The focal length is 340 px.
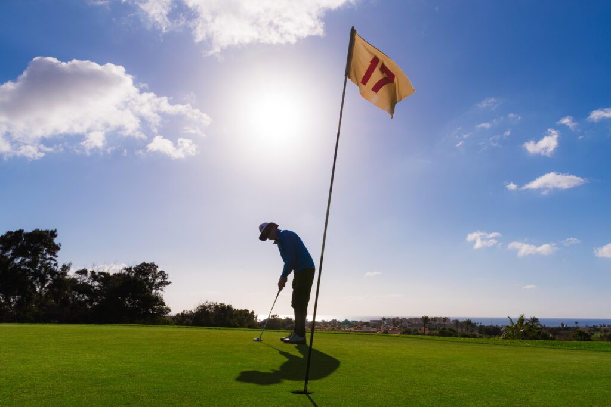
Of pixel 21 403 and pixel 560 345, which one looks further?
pixel 560 345

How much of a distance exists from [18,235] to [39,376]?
53488 millimetres

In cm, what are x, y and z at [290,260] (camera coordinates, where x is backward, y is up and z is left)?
(-752, -125, 33)

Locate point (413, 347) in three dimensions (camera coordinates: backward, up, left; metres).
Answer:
(-8.00, -3.35, -2.52)

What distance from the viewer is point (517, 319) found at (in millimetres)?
34219

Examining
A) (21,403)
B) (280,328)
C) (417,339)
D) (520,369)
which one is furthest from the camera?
(280,328)

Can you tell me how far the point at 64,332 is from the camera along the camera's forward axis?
8492mm

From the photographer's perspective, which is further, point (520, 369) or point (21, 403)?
point (520, 369)

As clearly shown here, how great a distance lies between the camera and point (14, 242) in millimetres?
43938

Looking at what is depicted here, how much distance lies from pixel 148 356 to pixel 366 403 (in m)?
3.45

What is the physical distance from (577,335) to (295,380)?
36204 millimetres

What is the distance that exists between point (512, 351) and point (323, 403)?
724 cm

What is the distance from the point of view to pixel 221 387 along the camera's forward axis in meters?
3.25

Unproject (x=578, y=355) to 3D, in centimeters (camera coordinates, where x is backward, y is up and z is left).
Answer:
(-774, -343, -615)

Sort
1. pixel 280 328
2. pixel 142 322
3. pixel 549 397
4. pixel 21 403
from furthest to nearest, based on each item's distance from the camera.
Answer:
pixel 142 322 → pixel 280 328 → pixel 549 397 → pixel 21 403

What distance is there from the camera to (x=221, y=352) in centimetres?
550

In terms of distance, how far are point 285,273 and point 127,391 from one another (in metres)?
4.54

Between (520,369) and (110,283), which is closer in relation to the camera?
(520,369)

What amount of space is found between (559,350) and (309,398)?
1003cm

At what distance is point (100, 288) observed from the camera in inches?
1880

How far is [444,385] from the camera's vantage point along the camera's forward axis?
3709mm

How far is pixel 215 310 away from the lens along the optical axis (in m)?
40.7

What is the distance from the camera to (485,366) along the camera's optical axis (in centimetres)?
519
